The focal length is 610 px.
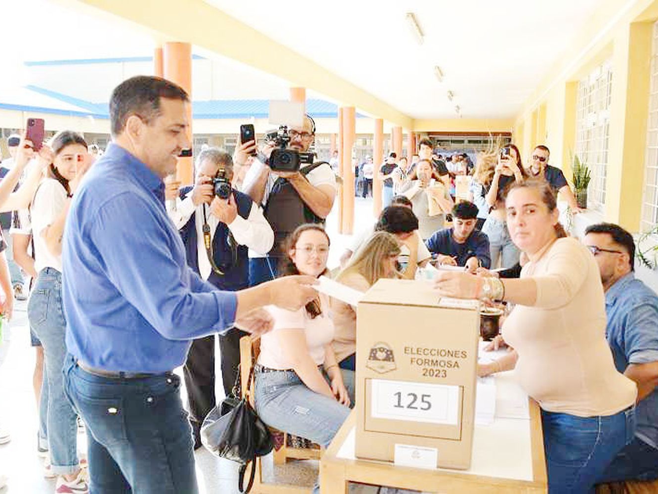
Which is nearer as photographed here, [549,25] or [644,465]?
[644,465]

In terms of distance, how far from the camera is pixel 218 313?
136 centimetres

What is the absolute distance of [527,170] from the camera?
221 inches

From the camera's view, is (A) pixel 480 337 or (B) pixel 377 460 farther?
(A) pixel 480 337

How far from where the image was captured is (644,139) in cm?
407

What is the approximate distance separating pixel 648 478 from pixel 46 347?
2.31m

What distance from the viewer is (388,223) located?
3399 mm

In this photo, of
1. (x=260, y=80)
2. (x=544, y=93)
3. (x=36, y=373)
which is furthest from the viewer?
(x=260, y=80)

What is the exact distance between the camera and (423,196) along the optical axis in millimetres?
5170

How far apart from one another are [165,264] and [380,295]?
47cm

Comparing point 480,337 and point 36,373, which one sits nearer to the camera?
point 480,337

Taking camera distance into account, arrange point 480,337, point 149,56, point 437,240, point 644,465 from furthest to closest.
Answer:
1. point 149,56
2. point 437,240
3. point 480,337
4. point 644,465

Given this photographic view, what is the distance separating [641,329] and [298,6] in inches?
149

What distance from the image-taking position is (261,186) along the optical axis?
3.14 metres

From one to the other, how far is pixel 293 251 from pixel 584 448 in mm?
1320

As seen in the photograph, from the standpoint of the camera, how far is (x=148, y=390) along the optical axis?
4.76 ft

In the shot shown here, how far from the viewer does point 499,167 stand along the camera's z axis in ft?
16.4

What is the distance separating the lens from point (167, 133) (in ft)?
4.75

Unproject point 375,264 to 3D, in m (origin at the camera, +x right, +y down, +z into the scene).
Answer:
(0.21, 0.08, 2.66)

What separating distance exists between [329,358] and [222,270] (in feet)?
2.35

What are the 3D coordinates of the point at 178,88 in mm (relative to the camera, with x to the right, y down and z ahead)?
(-366, -385, 1481)

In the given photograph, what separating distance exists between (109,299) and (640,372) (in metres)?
1.65

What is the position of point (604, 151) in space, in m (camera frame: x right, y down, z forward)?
(2.69, -0.93, 5.84)
